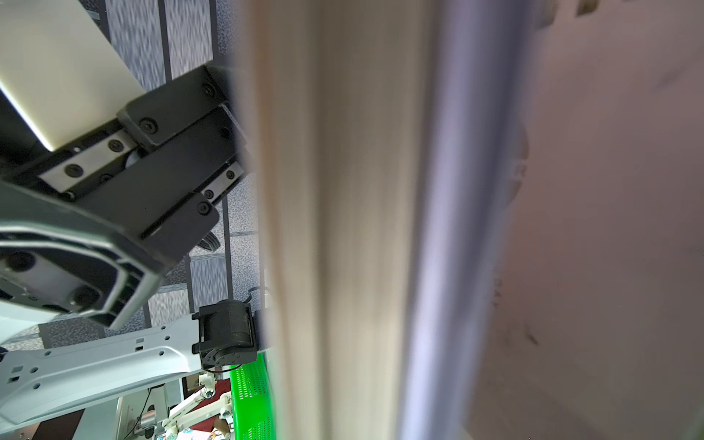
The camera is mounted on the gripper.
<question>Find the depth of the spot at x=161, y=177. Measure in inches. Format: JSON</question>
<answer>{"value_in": 5.1}</answer>
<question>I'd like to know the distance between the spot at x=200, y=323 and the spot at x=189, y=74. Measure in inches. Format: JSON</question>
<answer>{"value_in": 13.3}</answer>
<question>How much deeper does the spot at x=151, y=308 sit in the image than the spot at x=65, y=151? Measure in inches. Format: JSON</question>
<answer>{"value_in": 20.2}</answer>
